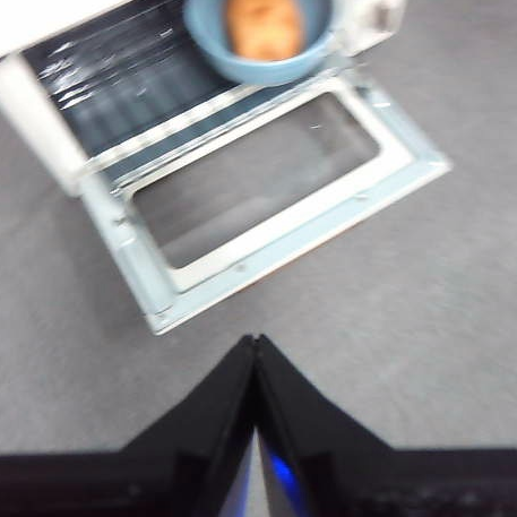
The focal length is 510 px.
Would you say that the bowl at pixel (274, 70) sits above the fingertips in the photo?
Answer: Yes.
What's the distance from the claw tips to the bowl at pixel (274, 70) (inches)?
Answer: About 15 inches straight-line.
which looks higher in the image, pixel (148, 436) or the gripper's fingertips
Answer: The gripper's fingertips are higher in the image.
